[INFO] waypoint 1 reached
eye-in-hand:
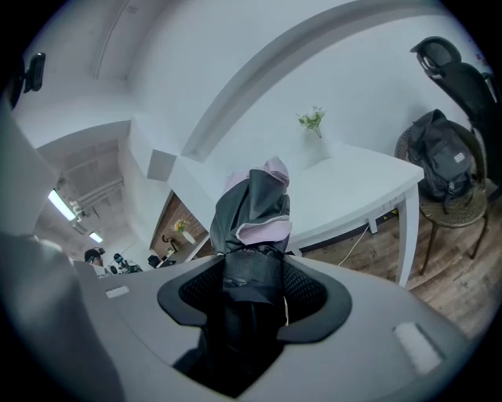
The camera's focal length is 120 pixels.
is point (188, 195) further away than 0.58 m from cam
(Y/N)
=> Y
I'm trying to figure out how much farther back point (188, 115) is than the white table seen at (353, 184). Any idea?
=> roughly 0.397 m
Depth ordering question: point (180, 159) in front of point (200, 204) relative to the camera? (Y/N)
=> Y
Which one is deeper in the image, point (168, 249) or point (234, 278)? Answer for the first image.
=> point (168, 249)
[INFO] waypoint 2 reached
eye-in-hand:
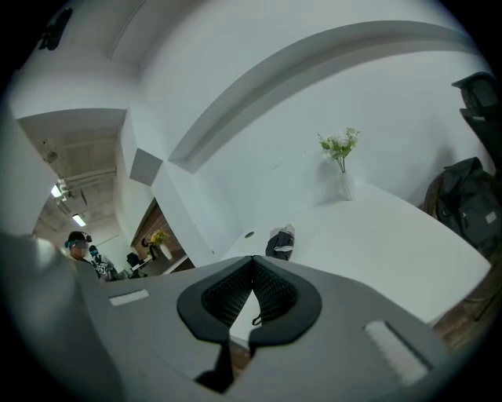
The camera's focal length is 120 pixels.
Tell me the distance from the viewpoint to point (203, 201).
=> roughly 0.861 m
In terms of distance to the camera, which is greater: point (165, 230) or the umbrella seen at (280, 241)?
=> point (165, 230)
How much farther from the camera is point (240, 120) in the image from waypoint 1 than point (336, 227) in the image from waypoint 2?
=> 0.394 m
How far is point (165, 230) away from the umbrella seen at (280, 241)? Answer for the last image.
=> roughly 1.698 m
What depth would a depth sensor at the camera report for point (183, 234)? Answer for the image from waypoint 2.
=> roughly 0.849 m
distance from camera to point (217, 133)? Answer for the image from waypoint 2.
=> roughly 0.675 m
